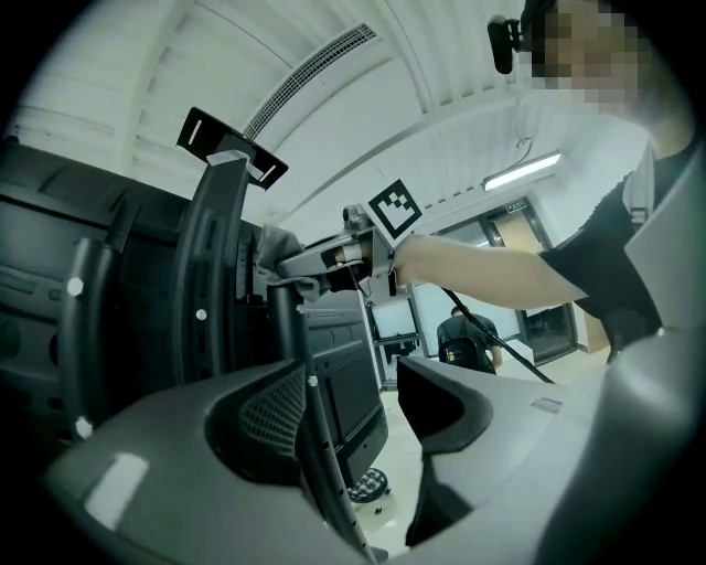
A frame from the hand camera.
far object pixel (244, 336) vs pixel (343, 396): Pixel (343, 396)
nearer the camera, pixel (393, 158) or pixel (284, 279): Pixel (284, 279)
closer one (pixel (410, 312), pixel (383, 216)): Pixel (383, 216)
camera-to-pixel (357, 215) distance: 21.0 cm
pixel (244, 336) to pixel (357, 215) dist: 21.3 cm
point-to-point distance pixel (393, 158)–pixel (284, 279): 191.1 cm
